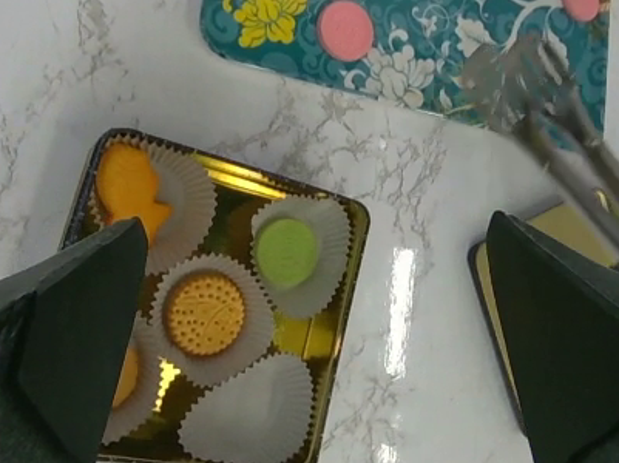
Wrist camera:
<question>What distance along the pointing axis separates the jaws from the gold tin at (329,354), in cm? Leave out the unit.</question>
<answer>6.3</answer>
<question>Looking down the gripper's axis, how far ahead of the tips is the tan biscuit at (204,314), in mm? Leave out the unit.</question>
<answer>78</answer>
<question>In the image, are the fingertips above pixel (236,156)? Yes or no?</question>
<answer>No.</answer>
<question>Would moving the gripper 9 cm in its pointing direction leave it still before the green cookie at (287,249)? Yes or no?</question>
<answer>Yes.</answer>
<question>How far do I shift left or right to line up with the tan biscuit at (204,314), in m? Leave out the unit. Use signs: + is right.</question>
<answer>-0.068</answer>
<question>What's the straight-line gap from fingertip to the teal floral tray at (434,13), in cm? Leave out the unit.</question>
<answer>37.1</answer>
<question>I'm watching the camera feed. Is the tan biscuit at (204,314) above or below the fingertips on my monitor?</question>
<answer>Below.</answer>
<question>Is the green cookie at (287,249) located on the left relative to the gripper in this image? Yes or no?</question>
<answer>Yes.</answer>
